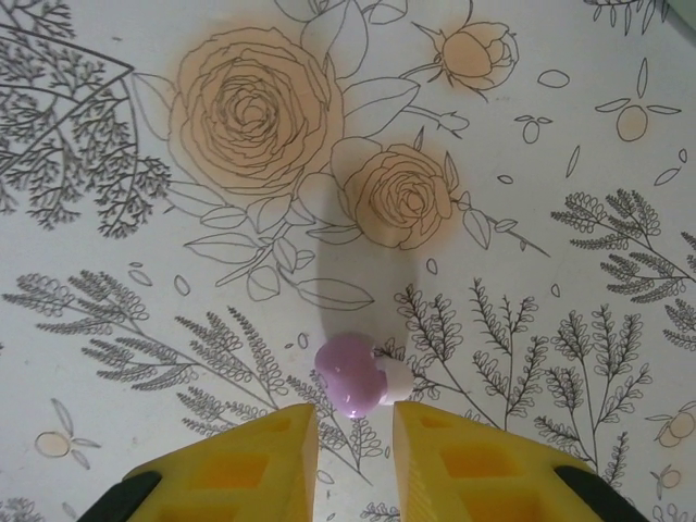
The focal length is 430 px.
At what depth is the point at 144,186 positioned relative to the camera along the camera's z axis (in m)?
0.102

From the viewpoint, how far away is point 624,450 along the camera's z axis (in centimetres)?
13.7

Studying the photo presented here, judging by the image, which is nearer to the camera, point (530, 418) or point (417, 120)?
point (417, 120)

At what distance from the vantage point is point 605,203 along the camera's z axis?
117mm

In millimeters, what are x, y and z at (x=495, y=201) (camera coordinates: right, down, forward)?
(38, -16, 113)

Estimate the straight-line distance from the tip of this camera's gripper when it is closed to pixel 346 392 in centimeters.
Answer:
1.4

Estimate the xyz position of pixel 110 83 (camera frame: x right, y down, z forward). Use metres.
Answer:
(-0.055, -0.041, 0.097)

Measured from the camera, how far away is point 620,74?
0.109 m

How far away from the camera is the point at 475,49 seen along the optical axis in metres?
0.104

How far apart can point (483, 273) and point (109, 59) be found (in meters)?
0.106

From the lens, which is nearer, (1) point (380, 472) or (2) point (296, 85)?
(2) point (296, 85)

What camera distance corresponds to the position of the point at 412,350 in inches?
4.74

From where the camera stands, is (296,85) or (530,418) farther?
(530,418)

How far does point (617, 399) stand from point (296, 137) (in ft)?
0.411

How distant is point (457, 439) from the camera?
0.235ft

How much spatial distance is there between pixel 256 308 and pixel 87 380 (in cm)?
4.9

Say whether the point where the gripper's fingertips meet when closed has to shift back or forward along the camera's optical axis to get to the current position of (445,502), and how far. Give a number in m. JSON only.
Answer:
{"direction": "back", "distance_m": 0.038}

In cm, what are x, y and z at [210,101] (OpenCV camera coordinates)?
(-3.3, -3.8, 10.0)

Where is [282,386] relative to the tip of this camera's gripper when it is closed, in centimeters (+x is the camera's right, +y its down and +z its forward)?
(-2.0, 0.0, 2.5)

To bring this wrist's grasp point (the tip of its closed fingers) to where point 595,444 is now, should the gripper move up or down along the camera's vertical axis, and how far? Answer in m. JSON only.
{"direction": "down", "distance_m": 0.023}

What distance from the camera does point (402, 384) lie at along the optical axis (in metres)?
0.119

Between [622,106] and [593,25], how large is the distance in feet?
0.072

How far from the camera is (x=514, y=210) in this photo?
0.375 ft

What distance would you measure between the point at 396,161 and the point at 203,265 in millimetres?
56

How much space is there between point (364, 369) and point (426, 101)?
69 mm
